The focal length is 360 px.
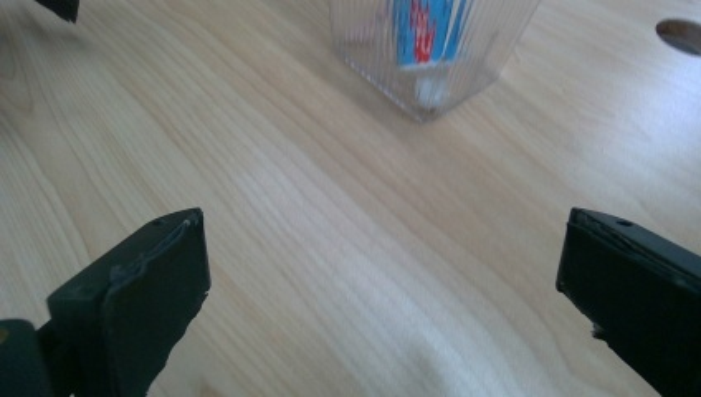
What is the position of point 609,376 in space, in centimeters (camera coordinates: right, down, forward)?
(11.4, 7.9, 15.7)

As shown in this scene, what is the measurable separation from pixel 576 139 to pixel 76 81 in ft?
1.100

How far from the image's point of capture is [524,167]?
21.5 centimetres

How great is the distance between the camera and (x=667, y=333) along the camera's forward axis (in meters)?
0.064

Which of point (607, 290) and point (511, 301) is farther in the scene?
point (511, 301)

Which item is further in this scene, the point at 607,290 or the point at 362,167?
the point at 362,167

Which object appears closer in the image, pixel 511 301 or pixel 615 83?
pixel 511 301

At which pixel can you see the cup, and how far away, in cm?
(429, 58), 20.6 cm

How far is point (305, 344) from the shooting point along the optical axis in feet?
0.530

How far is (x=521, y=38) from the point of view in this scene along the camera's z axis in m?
0.280

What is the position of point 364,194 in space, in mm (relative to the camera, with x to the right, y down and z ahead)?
(8, -2, 203)

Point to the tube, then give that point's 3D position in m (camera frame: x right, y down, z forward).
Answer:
[425,28], at (0.042, -0.093, 0.196)

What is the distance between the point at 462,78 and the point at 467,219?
8.7 centimetres

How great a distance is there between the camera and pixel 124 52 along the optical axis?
26.2 cm

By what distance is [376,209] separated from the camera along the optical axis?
0.651ft

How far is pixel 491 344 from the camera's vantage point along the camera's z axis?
16.3 centimetres

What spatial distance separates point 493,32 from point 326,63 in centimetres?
11.3

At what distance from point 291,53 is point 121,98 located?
0.119m

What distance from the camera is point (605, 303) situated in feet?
0.249
